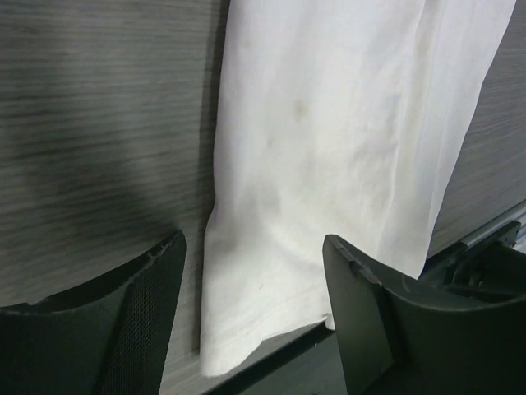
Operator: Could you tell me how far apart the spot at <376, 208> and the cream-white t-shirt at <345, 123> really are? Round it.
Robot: 3 inches
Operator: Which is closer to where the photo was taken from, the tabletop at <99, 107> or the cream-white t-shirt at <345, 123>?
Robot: the tabletop
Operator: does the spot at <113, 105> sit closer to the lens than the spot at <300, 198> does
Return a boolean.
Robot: true
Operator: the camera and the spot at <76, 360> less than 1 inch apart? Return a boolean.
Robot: false
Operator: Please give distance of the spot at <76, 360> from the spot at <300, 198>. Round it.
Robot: 6 inches
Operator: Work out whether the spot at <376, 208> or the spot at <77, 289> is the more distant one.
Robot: the spot at <376, 208>
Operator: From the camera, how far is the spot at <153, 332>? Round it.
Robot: 4 inches
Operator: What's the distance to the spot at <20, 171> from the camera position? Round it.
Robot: 4 inches
